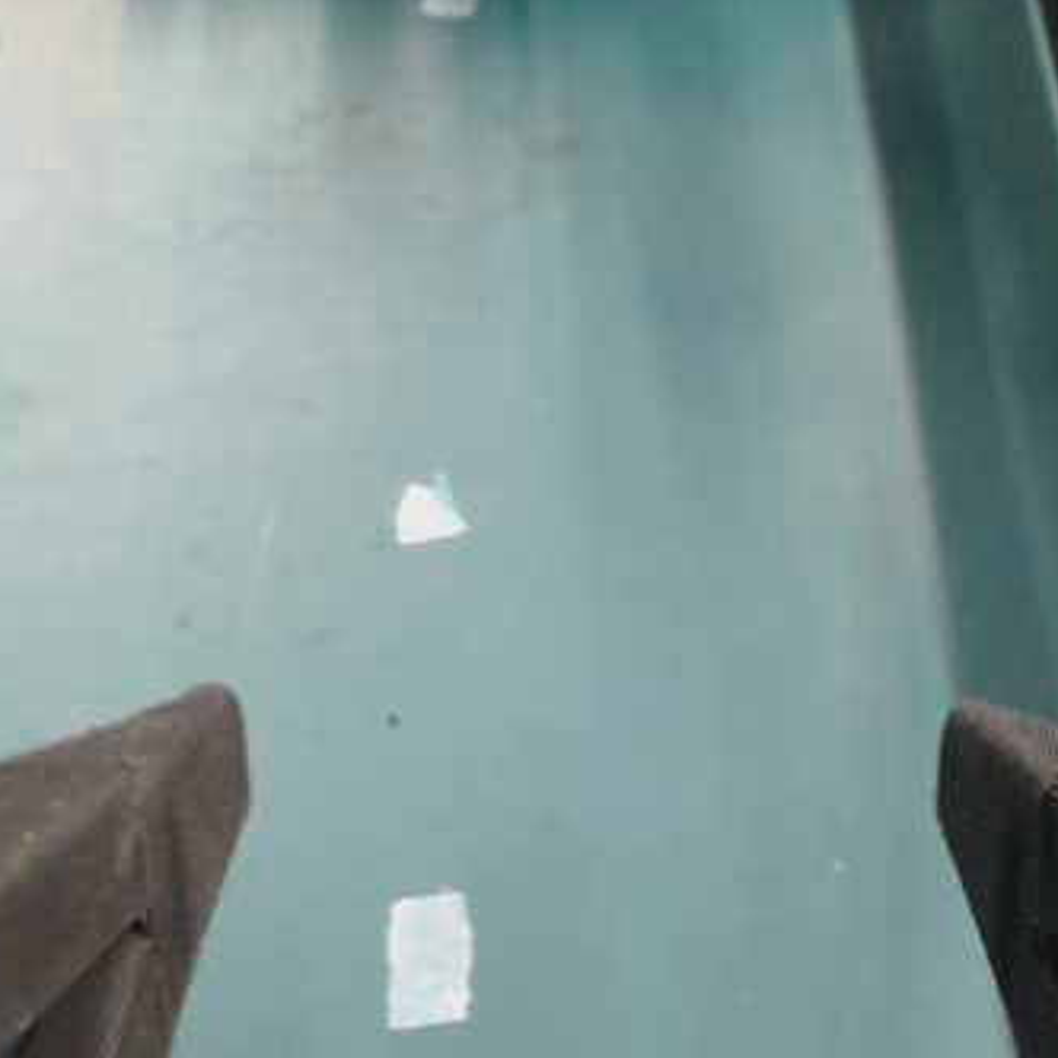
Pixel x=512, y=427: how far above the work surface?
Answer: 0.0 centimeters
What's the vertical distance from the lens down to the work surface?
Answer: 22.8 centimeters
